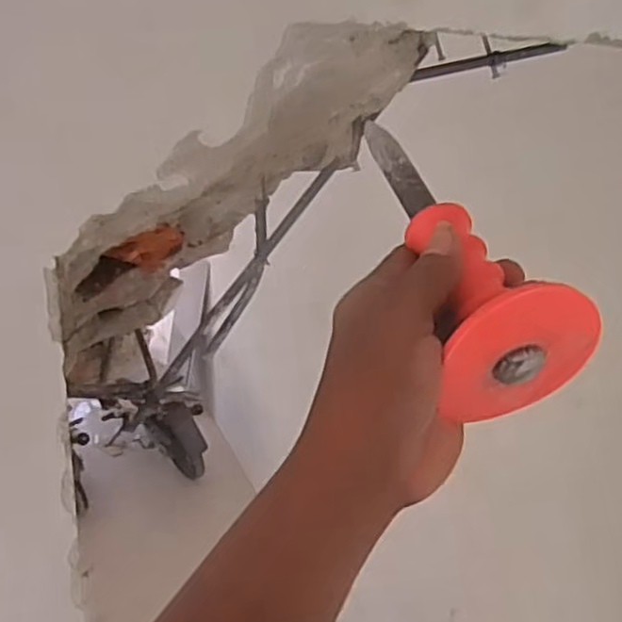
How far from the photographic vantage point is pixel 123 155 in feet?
1.29

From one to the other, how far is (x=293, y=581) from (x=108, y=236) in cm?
23.7

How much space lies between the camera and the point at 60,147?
38.0cm

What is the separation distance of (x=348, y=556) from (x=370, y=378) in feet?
0.24

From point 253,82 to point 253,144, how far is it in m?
0.04

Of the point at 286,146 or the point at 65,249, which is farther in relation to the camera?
the point at 286,146

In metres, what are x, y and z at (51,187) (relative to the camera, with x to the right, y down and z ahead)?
(-0.138, -0.066, 0.385)

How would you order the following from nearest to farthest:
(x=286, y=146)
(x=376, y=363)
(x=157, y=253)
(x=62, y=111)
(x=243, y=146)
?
(x=376, y=363)
(x=62, y=111)
(x=243, y=146)
(x=286, y=146)
(x=157, y=253)

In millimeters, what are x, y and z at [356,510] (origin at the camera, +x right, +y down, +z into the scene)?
(18, 77, 271)

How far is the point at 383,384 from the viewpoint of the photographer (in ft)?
0.89

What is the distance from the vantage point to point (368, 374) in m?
0.27

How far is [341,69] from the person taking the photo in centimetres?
42.7

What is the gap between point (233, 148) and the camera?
1.358ft

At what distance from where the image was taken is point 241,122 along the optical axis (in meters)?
0.41

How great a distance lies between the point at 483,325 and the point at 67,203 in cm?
23.9

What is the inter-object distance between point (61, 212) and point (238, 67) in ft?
0.41

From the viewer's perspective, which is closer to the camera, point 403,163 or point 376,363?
point 376,363

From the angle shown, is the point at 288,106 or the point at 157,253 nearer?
the point at 288,106

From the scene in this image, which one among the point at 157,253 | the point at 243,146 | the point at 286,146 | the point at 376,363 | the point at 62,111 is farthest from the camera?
the point at 157,253

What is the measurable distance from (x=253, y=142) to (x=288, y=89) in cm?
3.6

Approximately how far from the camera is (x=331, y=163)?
50.1cm

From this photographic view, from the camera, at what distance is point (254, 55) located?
0.40 m

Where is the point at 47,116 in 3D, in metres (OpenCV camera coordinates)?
(-0.135, -0.100, 0.374)
